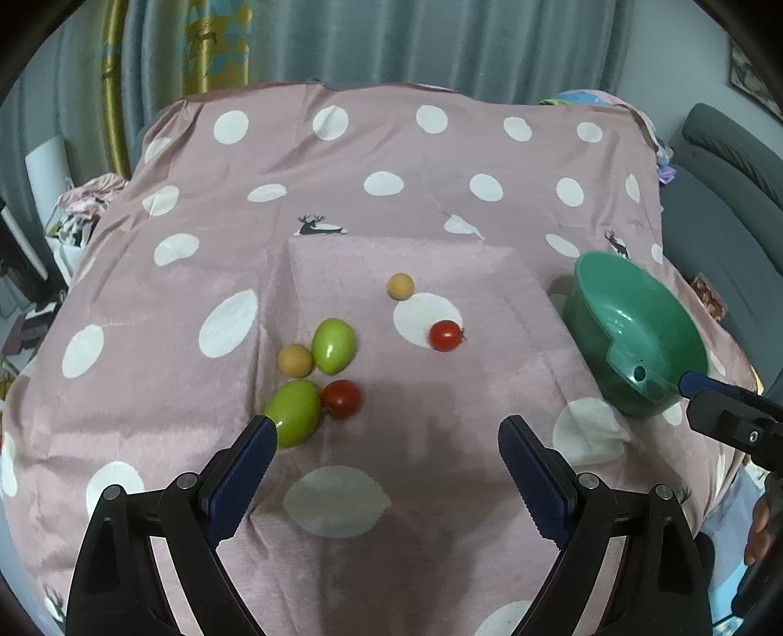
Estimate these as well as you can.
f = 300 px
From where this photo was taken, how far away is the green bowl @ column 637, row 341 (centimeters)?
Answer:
30.0cm
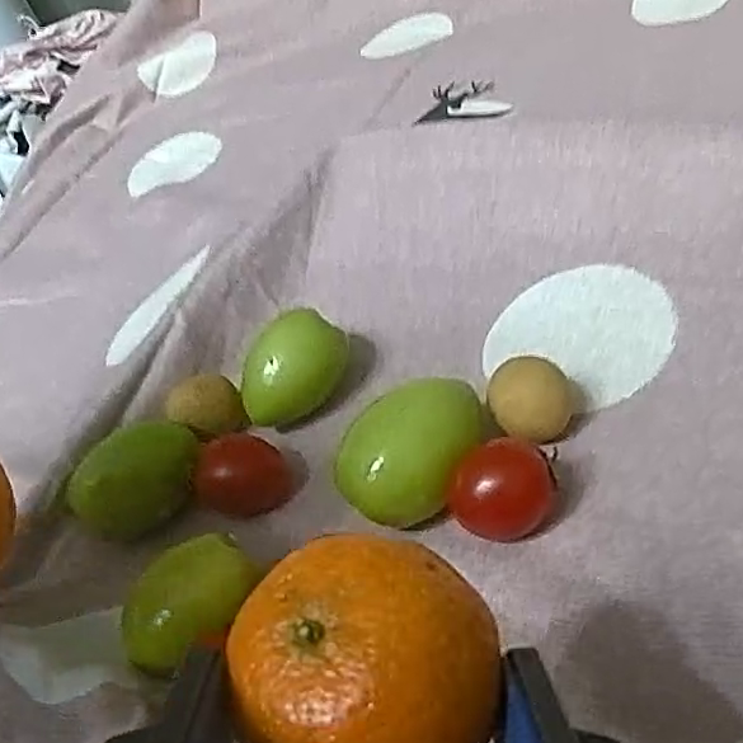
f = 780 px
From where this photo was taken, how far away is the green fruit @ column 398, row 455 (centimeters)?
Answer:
21.7cm
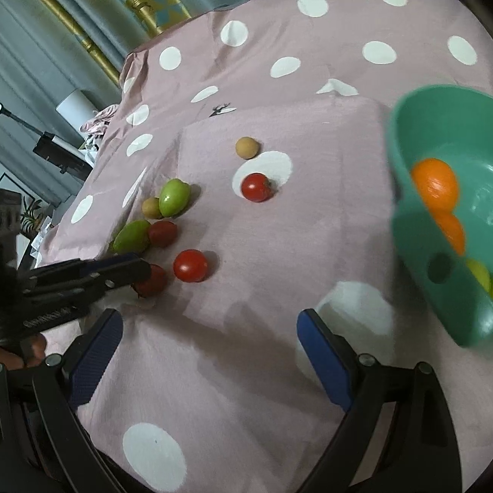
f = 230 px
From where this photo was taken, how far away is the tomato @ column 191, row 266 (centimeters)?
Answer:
18.9cm
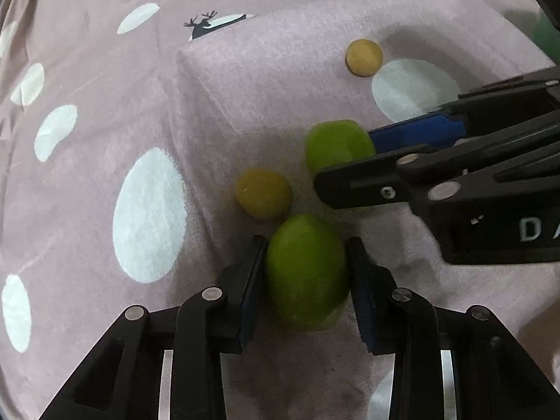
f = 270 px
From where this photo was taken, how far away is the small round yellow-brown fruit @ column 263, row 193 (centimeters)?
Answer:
11.9cm
